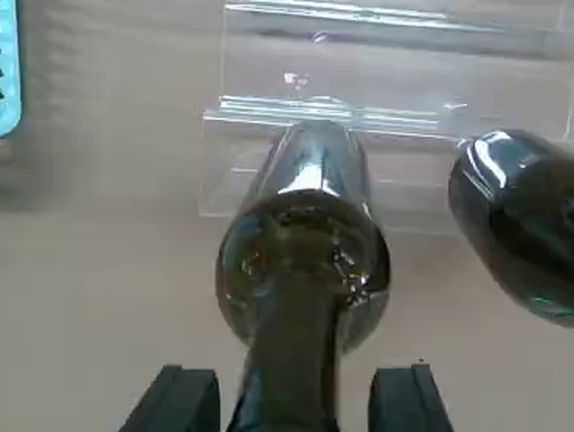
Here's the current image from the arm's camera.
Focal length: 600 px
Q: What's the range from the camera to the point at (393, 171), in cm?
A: 58.0
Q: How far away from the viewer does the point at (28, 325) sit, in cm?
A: 65.3
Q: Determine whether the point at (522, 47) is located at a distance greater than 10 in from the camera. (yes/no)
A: yes
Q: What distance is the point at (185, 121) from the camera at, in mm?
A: 582
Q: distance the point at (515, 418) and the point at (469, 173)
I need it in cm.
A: 38.2
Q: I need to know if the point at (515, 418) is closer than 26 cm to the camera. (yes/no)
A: no
